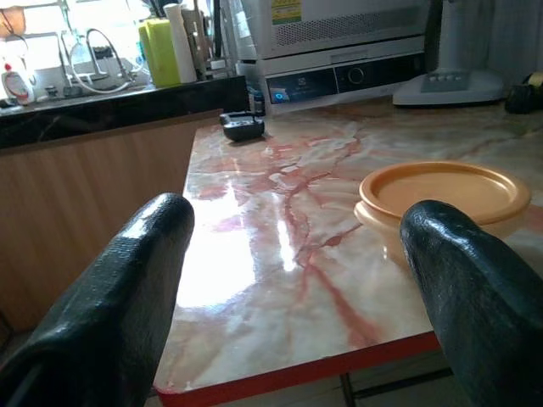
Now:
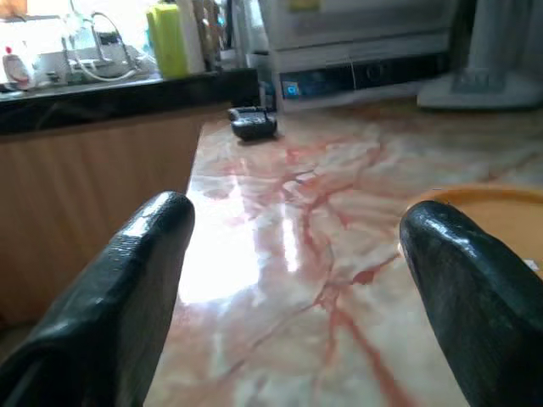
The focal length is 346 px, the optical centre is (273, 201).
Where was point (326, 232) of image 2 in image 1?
[304, 211]
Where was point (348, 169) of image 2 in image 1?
[327, 161]
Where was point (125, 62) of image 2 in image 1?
[120, 75]
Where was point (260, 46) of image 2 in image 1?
[247, 55]
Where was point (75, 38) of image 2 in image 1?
[72, 54]
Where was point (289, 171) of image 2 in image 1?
[275, 165]
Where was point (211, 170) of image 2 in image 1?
[205, 168]
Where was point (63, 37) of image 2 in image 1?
[60, 53]
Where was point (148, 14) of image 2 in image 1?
[141, 29]
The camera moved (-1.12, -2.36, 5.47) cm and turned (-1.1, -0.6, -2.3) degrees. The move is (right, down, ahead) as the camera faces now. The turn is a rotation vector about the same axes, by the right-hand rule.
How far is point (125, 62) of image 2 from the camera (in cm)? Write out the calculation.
In image 1: (120, 75)
Lens distortion: small
Corrected for the turn = (120, 75) rotated by (1.1, 0.6, 2.3) degrees = (129, 62)
Parallax in x = 129 − 125 = 4 px, too small to triangulate
Depth ≈ 126.6 cm
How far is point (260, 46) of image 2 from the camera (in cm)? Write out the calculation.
In image 1: (247, 55)
Lens distortion: small
Corrected for the turn = (247, 55) rotated by (1.1, 0.6, 2.3) degrees = (256, 46)
Parallax in x = 256 − 260 = -4 px, too small to triangulate
Depth ≈ 102.8 cm
